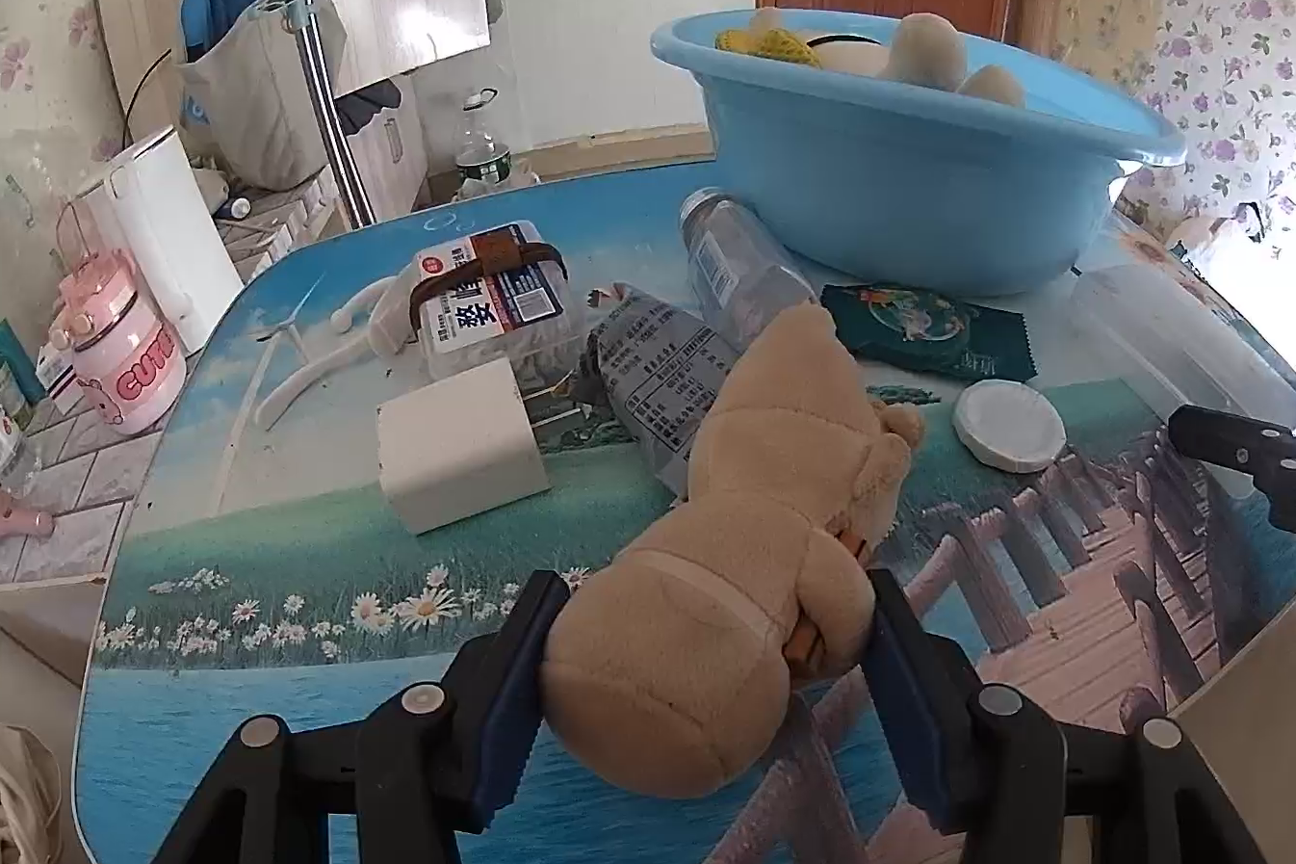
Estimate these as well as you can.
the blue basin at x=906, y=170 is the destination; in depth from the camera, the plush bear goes farther
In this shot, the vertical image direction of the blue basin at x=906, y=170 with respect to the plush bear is up.
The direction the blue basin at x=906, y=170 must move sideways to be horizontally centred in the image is left.
